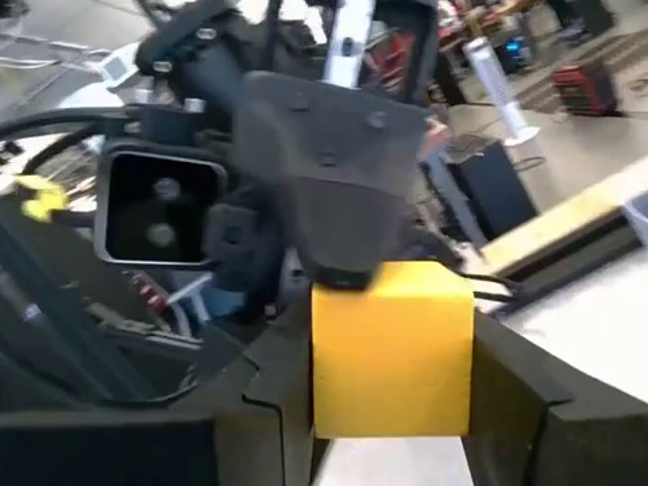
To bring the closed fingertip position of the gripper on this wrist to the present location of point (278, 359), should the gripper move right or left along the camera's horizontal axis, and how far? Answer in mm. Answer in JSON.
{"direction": "left", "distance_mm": 21}

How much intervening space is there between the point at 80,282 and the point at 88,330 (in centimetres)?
6.1

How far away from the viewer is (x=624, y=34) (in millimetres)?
3954

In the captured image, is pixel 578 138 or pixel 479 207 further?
pixel 578 138

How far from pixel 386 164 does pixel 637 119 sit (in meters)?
3.360

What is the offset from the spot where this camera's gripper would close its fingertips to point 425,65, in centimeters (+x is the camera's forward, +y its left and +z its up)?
(3.9, -2.1, 7.9)

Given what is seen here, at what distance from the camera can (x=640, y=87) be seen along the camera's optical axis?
10.236 ft

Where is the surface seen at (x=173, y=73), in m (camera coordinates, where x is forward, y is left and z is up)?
(0.179, 0.061, 0.069)

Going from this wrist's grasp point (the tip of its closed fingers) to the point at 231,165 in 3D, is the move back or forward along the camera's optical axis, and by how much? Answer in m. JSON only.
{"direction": "forward", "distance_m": 0.064}

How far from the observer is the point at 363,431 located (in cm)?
8.2

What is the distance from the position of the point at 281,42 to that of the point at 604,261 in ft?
1.457

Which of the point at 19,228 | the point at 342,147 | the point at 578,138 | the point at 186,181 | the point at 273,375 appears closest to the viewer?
the point at 273,375

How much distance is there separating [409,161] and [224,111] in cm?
9.0

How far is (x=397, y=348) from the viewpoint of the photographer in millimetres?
80

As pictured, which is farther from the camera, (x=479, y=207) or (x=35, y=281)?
(x=479, y=207)

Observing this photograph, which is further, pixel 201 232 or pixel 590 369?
pixel 590 369

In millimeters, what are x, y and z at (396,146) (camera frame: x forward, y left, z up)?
(130, -22, 29)

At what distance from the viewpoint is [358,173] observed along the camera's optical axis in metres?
0.112

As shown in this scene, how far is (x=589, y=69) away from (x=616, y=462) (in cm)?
373.5

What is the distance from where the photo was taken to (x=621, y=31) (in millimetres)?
4027

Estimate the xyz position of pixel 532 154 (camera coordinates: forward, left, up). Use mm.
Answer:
(3245, -1586, 672)

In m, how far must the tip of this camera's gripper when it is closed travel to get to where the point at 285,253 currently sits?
0.066

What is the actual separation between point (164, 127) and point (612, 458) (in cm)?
16.6

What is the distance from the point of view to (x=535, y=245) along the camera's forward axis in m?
0.557

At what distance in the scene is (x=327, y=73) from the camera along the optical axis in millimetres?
141

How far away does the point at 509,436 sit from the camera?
68 millimetres

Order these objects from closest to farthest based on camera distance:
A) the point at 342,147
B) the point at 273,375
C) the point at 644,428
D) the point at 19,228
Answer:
the point at 644,428, the point at 273,375, the point at 342,147, the point at 19,228
